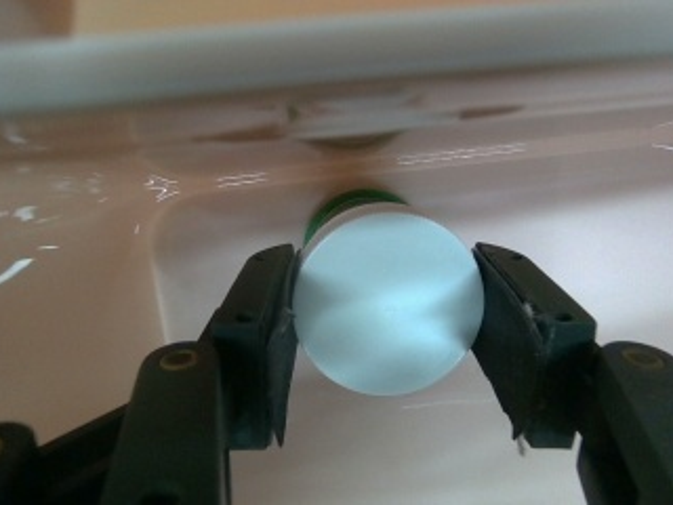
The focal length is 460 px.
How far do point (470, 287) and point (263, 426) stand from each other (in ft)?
0.16

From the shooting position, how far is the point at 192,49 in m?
0.10

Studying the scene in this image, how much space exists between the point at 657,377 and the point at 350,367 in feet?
0.17

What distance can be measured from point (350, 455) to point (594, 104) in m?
0.14

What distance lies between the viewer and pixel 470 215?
0.15 meters

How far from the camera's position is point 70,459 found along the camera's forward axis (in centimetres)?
6.3

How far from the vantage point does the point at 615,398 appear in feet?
0.21

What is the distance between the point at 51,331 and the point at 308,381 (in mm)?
85

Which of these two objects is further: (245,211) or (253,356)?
(245,211)

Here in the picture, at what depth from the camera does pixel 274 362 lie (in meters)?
0.08

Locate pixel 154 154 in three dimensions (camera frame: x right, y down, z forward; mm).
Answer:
(-55, -30, 139)

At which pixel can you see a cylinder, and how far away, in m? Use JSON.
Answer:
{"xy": [390, 304], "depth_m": 0.093}

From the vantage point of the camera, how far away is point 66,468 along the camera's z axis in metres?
0.06

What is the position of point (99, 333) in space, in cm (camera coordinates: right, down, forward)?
(-7.7, 2.6, 14.9)

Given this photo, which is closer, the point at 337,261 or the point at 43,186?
the point at 337,261

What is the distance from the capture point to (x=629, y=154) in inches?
5.86

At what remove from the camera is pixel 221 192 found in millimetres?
143
